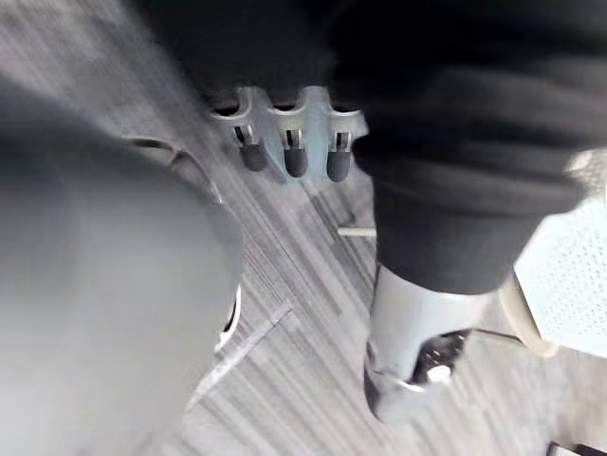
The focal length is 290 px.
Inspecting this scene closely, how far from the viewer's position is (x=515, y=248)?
0.456 ft

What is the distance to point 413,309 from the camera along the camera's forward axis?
6.46 inches

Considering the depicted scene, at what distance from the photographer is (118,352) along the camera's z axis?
0.111m

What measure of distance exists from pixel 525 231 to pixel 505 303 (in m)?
0.481

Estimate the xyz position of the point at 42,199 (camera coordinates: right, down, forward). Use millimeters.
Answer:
(-89, -12, 94)

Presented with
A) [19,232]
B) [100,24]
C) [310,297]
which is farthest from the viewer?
[310,297]

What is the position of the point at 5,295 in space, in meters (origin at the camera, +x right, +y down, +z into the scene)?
(-0.086, 0.017, 0.079)

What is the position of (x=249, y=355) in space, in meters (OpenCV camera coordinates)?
(-0.140, 0.273, 0.654)

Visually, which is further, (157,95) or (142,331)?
(157,95)

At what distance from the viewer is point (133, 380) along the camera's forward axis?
4.75 inches

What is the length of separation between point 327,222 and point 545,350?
0.528m

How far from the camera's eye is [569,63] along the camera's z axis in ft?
0.309

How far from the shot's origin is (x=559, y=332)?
494 mm

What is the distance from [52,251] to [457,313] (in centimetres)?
18.2

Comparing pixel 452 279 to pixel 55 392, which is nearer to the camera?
pixel 55 392

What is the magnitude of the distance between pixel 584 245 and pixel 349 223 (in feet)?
1.641

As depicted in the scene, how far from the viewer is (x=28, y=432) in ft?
0.274

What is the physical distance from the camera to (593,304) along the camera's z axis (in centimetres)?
42.7

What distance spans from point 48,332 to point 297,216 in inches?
25.01

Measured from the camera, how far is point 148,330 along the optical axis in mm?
122

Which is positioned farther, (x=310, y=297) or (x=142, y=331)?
(x=310, y=297)

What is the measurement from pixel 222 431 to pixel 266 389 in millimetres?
119

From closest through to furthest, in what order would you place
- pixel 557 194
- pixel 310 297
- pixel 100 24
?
pixel 557 194 → pixel 100 24 → pixel 310 297
